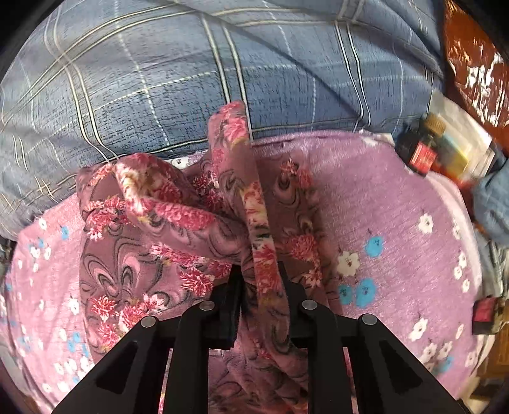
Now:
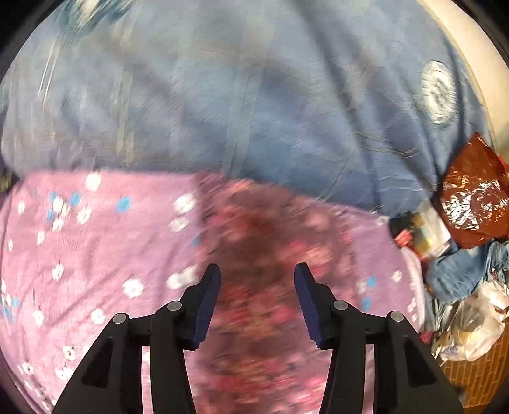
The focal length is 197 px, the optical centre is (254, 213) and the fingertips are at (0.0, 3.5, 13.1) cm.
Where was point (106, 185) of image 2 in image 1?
[49, 223]
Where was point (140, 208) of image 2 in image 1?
[73, 231]
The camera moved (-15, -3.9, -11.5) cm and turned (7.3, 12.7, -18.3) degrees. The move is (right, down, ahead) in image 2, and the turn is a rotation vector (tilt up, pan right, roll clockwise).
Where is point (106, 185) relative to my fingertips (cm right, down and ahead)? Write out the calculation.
In image 1: (49, 223)
Lens distortion: too large to triangulate
Depth by eye ≈ 22.2 cm
Right of the camera ≈ -21.4 cm
Down from the camera ≈ -4.0 cm
From the fingertips = (right, down, depth) − fingertips = (-21.4, -4.0, 22.2) − (0.0, 3.5, 13.1) = (-21.4, -7.5, 9.1) cm
Between the fingers? no
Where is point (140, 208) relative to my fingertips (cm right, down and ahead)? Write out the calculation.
In image 1: (73, 231)
Lens distortion: too large to triangulate
Depth by eye ≈ 22.9 cm
Right of the camera ≈ -15.1 cm
Down from the camera ≈ -0.7 cm
From the fingertips = (right, down, depth) − fingertips = (-15.1, -0.7, 22.9) − (0.0, 3.5, 13.1) = (-15.1, -4.2, 9.8) cm
Between the fingers? no
